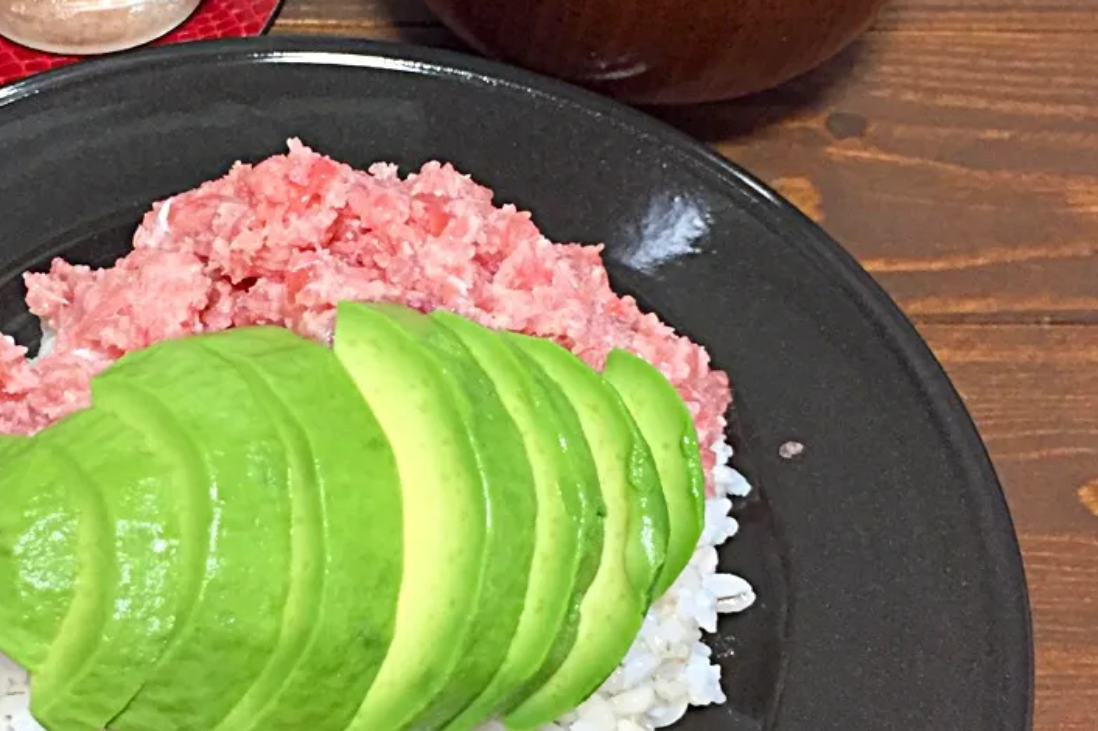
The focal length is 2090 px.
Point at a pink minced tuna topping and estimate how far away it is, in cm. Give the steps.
Pixel: (318, 266)
Opposite edges: (25, 291), (691, 341)
Size in pixels = √((691 - 25)² + (341 - 291)²) = 668 px
Real size ≈ 11.4 cm
Depth = focal length × real size / size in pixels = 2090 × 11.4 / 668 = 35.7 cm
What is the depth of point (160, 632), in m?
0.304
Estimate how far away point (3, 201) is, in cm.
37.5
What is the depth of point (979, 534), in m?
0.334
